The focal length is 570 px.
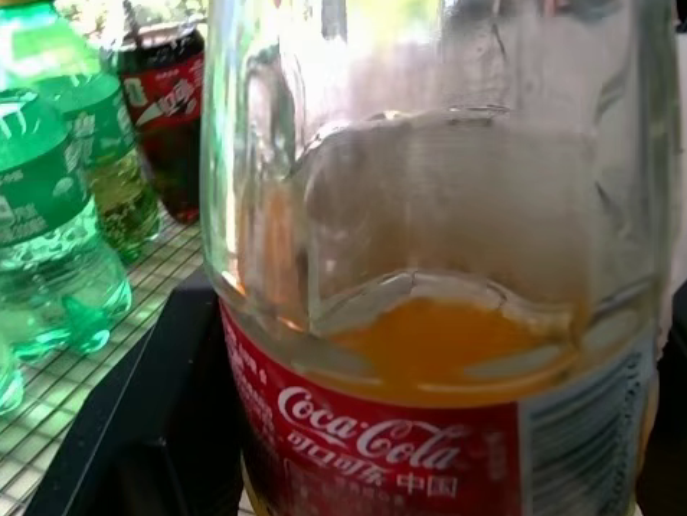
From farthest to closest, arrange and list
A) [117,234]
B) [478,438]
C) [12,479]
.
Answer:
[117,234] > [12,479] > [478,438]

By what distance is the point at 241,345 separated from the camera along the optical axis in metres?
0.063

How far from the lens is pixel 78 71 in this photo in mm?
280

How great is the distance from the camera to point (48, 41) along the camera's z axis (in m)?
0.271

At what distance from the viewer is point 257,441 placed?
67 mm

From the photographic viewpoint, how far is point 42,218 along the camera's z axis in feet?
0.767

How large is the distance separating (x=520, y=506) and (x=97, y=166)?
0.286 meters

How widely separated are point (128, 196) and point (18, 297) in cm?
8.9

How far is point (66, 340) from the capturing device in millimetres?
270

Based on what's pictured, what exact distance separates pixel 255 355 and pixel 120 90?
0.282 m

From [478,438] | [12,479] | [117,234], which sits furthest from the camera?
[117,234]

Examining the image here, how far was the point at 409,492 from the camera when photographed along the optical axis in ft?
0.190

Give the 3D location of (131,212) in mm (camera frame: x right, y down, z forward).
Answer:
(-118, -26, 323)

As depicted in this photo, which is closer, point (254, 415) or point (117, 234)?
point (254, 415)

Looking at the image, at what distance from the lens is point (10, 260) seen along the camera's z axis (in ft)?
0.771

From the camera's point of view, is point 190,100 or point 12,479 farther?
point 190,100

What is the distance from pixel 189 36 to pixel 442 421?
311 millimetres

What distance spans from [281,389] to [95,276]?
23.5 cm

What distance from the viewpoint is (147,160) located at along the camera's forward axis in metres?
0.340

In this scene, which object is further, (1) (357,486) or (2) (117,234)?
(2) (117,234)

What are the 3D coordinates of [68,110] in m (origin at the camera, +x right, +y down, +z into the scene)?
(-0.132, -0.071, 0.275)

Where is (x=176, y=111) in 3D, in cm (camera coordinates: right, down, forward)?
(-9.4, -8.3, 32.2)
